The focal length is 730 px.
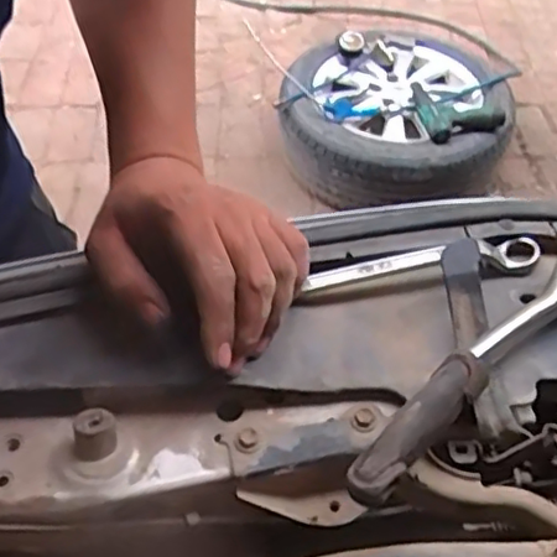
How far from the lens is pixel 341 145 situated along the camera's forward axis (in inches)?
64.55

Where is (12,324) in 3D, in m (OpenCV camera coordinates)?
(-0.159, 0.028, 0.443)

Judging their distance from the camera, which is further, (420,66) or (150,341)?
(420,66)

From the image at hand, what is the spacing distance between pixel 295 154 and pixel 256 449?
55.70 inches

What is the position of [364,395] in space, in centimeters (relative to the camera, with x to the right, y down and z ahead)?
(4.9, 6.7, 41.8)

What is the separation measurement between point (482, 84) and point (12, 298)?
59.77 inches

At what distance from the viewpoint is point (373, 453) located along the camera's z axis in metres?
0.360

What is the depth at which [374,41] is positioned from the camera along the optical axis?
1.839m

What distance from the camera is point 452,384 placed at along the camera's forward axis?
1.260 ft

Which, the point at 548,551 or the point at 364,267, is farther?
the point at 364,267

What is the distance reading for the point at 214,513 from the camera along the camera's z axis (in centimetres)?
40.7

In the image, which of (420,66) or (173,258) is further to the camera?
(420,66)

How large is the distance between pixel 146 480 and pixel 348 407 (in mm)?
119

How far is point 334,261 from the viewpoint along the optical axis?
18.64 inches

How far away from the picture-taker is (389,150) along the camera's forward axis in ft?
5.285

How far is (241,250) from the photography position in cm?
40.0

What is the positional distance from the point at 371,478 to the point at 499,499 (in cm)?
8.1

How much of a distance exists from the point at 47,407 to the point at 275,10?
2.077 metres

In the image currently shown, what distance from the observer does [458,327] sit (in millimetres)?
435

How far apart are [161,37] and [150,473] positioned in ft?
0.889

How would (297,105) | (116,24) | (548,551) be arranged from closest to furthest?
1. (548,551)
2. (116,24)
3. (297,105)

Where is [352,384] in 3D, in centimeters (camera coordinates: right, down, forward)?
(4.3, 6.1, 42.4)

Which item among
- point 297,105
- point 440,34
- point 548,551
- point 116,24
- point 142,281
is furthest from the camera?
point 440,34
